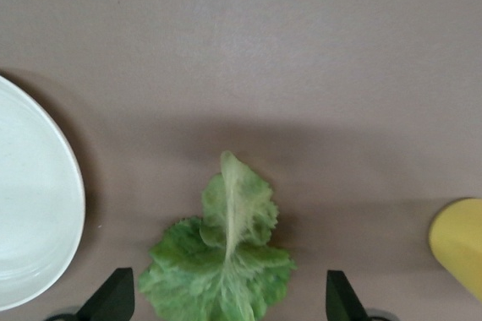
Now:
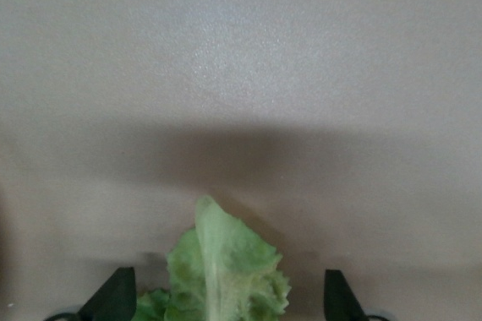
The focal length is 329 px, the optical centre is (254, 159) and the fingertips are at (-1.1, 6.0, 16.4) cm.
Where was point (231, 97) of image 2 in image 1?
[240, 92]
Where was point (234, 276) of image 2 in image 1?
[243, 200]
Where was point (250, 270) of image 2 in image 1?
[253, 197]
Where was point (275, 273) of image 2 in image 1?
[269, 202]
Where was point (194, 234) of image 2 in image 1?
[220, 175]
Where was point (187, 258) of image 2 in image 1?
[214, 193]
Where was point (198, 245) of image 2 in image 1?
[222, 182]
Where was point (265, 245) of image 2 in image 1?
[262, 181]
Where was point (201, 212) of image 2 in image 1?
[224, 159]
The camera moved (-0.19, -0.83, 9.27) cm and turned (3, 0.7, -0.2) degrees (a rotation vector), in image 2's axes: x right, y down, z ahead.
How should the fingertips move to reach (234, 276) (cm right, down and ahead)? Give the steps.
Same point in image 1: (243, 200)
Lens distortion: small
With the camera's turn undone = (243, 200) rotated by (-3, -0.7, 0.2) degrees = (239, 218)
Shift in y = 218 − 276 = -58 px
Pixels from centre = 218 − 159 = 59 px
Depth = (focal length × move down − pixels from centre × move ahead) / shift = (329 × (-0.83) − 59 × 9.27) / (-58) = (-273.07 − 546.93) / (-58) = -820 / (-58) = 14.1 cm
Right of the camera = (x − centre x) × depth / focal length = (234 − 254) × 14.1 / 329 = -0.9 cm
Down from the camera = (y − centre y) × depth / focal length = (276 − 159) × 14.1 / 329 = 5.0 cm
Offset = (right, down, depth) − fingertips = (-0.9, 5.0, 14.1) − (-1.1, 6.0, 16.4) = (0.2, -1.0, -2.3) cm
Between the fingers? maybe
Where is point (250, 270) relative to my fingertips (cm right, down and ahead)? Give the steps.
Same point in image 1: (253, 197)
Lens distortion: small
With the camera's turn undone = (253, 197) rotated by (-3, -0.7, 0.2) degrees = (249, 215)
Shift in y = 215 − 270 = -55 px
Pixels from centre = 215 − 159 = 56 px
Depth = (focal length × move down − pixels from centre × move ahead) / shift = (329 × (-0.83) − 56 × 9.27) / (-55) = (-273.07 − 519.12) / (-55) = -792.19 / (-55) = 14.4 cm
Right of the camera = (x − centre x) × depth / focal length = (250 − 254) × 14.4 / 329 = -0.2 cm
Down from the camera = (y − centre y) × depth / focal length = (270 − 159) × 14.4 / 329 = 4.9 cm
Offset = (right, down, depth) − fingertips = (-0.2, 4.9, 14.4) − (-1.1, 6.0, 16.4) = (0.9, -1.1, -2.0) cm
Between the fingers? maybe
